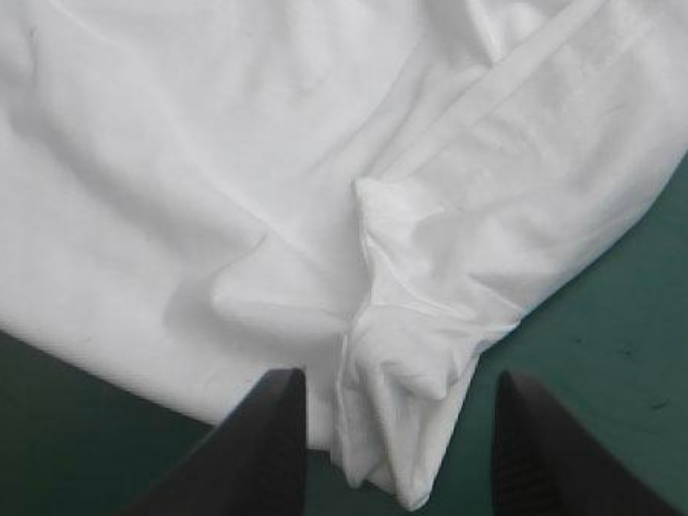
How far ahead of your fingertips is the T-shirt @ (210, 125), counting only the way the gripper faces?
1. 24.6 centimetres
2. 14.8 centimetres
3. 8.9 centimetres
1. 24.6 centimetres
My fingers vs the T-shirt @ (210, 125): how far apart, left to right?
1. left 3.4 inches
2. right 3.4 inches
1. left 3.4 inches
